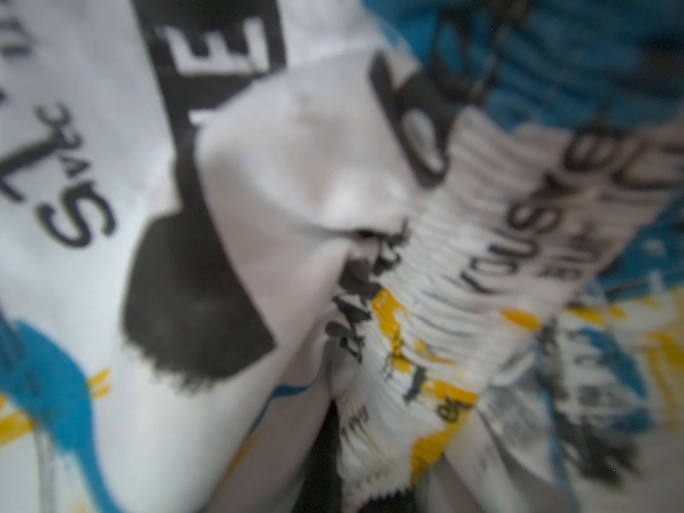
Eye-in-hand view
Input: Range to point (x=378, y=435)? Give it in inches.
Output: roughly 2.9in
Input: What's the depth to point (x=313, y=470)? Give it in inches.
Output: roughly 2.6in
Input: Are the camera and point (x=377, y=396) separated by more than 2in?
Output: yes
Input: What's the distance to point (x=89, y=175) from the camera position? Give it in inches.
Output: roughly 2.2in
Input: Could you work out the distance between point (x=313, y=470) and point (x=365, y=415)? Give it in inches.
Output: roughly 0.7in
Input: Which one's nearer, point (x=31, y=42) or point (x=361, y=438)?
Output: point (x=31, y=42)
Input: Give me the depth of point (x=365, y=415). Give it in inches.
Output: roughly 3.0in
